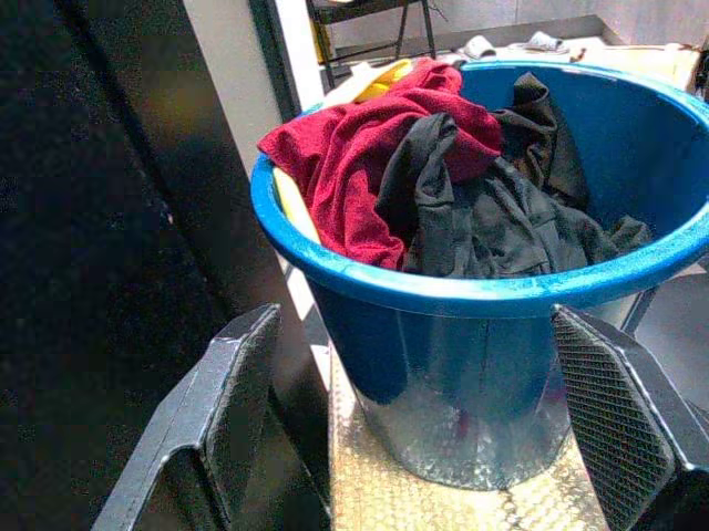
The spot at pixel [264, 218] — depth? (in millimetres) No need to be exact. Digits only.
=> 263
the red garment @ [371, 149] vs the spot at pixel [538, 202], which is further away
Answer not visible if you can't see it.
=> spot at pixel [538, 202]
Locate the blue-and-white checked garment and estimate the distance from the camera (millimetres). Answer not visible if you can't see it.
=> not visible
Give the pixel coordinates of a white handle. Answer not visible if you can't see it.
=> not visible
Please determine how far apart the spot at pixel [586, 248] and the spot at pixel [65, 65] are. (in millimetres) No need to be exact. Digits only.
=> 353
